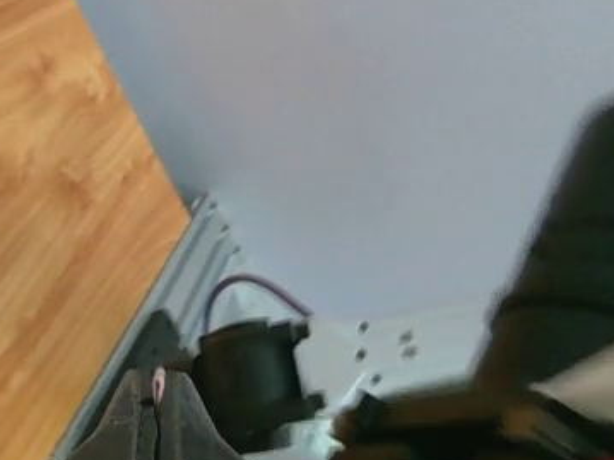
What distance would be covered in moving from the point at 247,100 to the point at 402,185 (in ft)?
0.586

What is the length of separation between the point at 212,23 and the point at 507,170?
314mm

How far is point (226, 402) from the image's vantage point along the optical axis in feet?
1.572

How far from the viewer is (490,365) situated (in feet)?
0.635

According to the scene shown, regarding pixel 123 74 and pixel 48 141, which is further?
pixel 123 74

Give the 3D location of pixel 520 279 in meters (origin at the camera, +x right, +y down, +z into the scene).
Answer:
(0.055, 0.014, 0.210)

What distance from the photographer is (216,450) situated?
99 millimetres

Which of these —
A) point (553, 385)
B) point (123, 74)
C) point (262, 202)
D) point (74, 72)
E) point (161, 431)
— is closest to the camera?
point (161, 431)

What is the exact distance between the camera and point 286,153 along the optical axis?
30.72 inches

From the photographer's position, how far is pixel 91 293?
553 millimetres

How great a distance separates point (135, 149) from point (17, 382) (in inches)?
11.96

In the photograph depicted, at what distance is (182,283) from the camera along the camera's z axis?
0.693 metres

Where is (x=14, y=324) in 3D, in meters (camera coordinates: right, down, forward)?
(-0.191, 0.061, 0.457)

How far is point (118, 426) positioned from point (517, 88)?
670 millimetres

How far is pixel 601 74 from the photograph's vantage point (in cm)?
70.8

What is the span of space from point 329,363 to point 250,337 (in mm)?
53

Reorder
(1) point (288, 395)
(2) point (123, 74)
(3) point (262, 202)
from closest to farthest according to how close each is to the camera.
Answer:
(1) point (288, 395)
(2) point (123, 74)
(3) point (262, 202)

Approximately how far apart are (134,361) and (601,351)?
1.445 feet

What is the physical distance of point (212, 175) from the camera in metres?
0.805

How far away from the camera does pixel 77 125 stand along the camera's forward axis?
0.606 metres

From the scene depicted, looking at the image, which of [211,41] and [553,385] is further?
[211,41]

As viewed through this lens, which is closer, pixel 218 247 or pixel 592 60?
pixel 592 60

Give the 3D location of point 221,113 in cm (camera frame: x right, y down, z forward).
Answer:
(-9.0, -11.8, 76.9)
